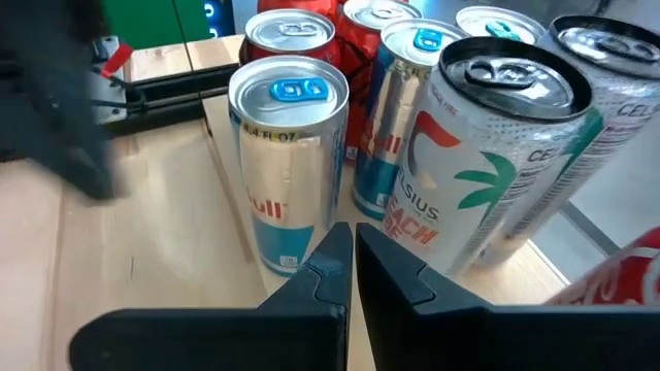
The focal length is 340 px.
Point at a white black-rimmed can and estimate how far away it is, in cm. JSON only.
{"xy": [505, 104], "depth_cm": 11.0}
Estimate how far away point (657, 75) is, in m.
0.13
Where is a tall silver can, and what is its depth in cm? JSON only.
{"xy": [287, 88], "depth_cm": 14.1}
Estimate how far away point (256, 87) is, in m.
0.14
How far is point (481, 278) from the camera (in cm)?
23.3
